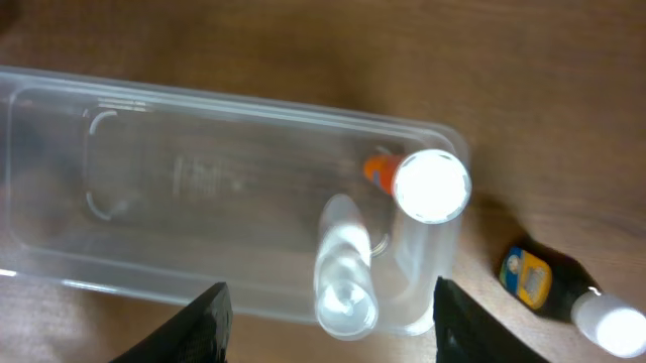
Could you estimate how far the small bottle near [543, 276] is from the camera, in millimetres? Approximately 240mm
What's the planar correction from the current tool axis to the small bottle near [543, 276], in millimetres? Right by 165mm, down by 94mm
